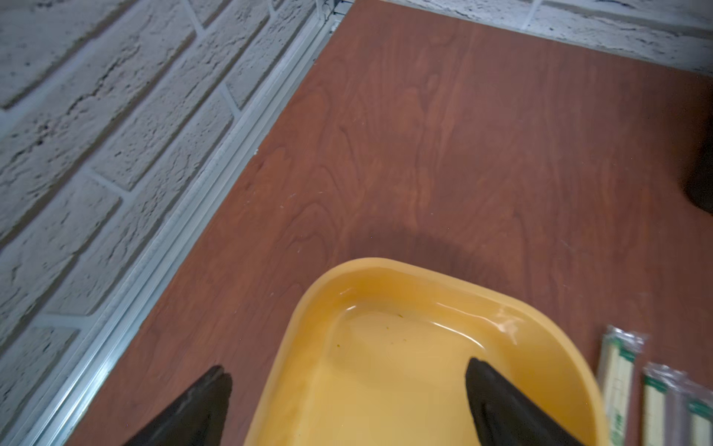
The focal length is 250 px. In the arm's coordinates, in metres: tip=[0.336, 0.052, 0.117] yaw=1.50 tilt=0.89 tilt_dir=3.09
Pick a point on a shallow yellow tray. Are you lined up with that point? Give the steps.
Shallow yellow tray: at (390, 326)
Going straight down, the gripper lands at: (357, 354)
Gap right in the image: about 0.027 m
Gap up in the image: about 0.019 m
Image right, in the arm's axes = (cos(yaw), sin(yaw)) = (cos(1.50), sin(1.50)) = (0.071, 0.997)
Image up, in the arm's axes = (-sin(yaw), cos(yaw)) = (-0.997, 0.071)
Move = gap right * image right + gap up * image up = 0.027 * (0.071, 0.997) + 0.019 * (-0.997, 0.071) = (-0.017, 0.028) m
New position = tip + move = (0.336, 0.052) + (-0.017, 0.028) = (0.319, 0.080) m
Distance to move = sqrt((-0.017)^2 + 0.028^2) = 0.033 m
Lined up (within 0.02 m)? 0.033 >= 0.02, so no
